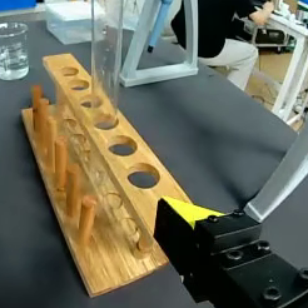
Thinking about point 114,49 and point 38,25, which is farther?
point 38,25

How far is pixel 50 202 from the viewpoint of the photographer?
236 mm

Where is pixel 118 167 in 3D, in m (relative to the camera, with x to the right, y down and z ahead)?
(-0.023, 0.009, 0.174)

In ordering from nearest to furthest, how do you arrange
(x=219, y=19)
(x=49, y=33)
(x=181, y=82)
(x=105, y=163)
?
(x=105, y=163), (x=181, y=82), (x=49, y=33), (x=219, y=19)

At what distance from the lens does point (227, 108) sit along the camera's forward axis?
423 mm

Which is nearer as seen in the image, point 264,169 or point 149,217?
point 149,217

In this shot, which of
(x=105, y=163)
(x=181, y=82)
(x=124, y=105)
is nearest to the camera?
(x=105, y=163)

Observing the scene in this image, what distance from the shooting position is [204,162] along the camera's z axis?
32.1 centimetres

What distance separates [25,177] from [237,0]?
60.82 inches

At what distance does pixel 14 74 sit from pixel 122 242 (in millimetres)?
323

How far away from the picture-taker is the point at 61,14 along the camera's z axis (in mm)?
472

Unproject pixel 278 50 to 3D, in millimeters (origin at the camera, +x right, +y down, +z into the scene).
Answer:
(1890, -1299, 3295)

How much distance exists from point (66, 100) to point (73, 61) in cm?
7.2

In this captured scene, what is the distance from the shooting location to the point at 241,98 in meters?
0.459

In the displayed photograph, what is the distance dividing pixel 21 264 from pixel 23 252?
0.012 meters

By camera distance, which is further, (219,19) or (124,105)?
(219,19)

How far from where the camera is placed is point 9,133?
0.287 m

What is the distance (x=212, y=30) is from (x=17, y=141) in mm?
1481

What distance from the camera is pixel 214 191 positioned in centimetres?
29.2

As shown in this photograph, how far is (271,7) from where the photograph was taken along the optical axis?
152.7cm

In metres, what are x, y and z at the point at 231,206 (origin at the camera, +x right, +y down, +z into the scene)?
(0.086, 0.057, 0.278)

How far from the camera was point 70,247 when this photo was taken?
20.0cm

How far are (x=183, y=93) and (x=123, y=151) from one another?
17.8 cm
